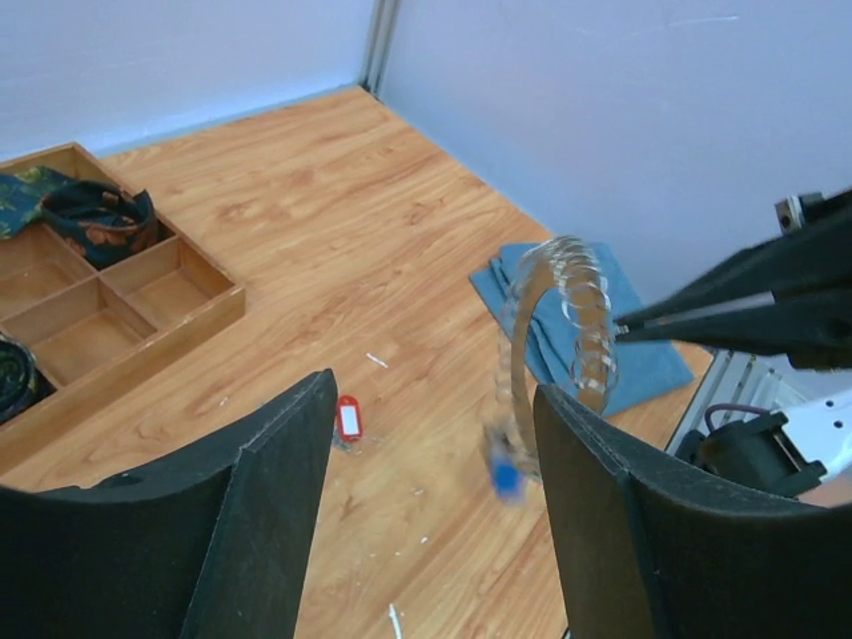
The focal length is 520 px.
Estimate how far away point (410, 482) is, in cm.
47.8
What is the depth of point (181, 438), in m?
0.441
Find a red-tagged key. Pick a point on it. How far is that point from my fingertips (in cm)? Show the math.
Where the fingertips would meet: pixel (431, 389), depth ≈ 14.9 cm
Red-tagged key: pixel (350, 429), depth ≈ 48.8 cm
Forward = object depth - fingertip depth = 48.8 - 14.9 = 33.9 cm
Right of the fingertips ≈ -7.8 cm
Down from the fingertips ≈ 8.0 cm
Total distance = √(forward² + right² + down²) = √(33.9² + (-7.8)² + 8.0²) = 35.7 cm
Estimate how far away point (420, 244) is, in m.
0.681
